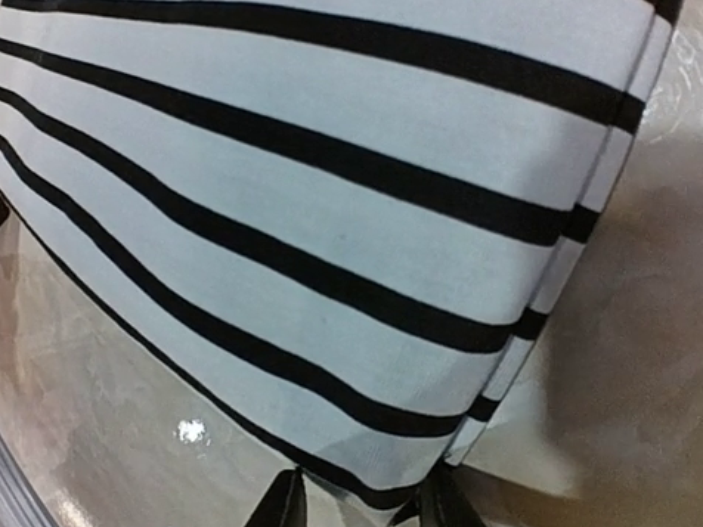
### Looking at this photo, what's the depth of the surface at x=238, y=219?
9.0 centimeters

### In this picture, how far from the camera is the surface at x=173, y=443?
14.7 centimeters

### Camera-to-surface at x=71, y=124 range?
12.2 centimeters

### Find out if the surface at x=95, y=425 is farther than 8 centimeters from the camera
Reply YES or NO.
YES

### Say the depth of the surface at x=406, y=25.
6.8 centimeters

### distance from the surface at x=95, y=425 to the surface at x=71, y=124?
12.0 centimeters

